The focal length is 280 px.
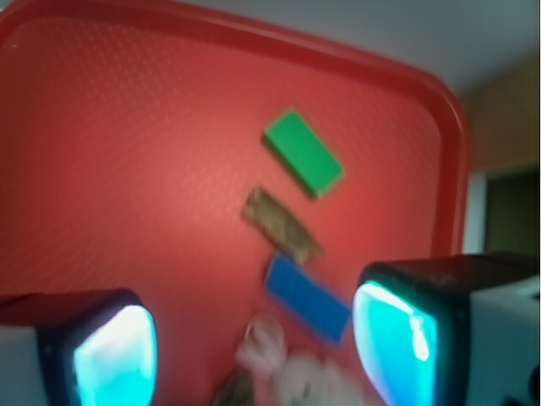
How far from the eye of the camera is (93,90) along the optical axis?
186 mm

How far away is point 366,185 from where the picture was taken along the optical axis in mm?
207

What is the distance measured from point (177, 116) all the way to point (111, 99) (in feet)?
0.154

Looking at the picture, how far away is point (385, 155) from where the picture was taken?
0.694ft

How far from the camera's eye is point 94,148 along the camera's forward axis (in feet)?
0.602

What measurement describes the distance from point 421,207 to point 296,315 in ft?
0.417

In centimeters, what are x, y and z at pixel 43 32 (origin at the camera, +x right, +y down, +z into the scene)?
(-15.6, -12.8, 18.3)

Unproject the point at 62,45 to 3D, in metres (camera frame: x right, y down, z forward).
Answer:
(-0.140, -0.116, 0.185)

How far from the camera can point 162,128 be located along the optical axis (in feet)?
0.627

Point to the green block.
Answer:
(303, 153)

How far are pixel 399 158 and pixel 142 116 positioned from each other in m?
0.193

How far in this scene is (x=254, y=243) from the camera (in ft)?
0.633

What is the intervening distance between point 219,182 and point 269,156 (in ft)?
0.132

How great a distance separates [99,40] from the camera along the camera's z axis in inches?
7.46

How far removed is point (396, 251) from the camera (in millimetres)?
205
